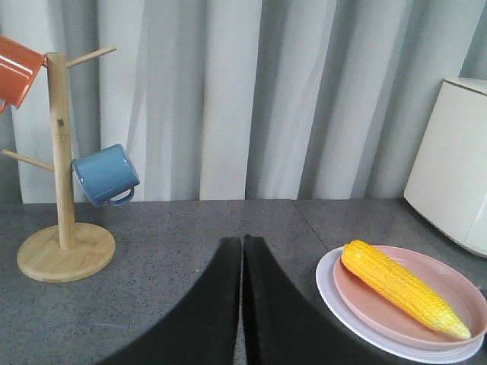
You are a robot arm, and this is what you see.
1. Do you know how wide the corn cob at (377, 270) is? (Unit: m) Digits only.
0.048
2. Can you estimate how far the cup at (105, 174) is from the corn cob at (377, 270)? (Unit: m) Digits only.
0.393
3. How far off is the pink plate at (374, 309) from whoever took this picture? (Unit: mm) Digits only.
507
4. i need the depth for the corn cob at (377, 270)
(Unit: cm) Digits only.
52.1
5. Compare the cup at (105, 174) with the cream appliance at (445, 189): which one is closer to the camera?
cup
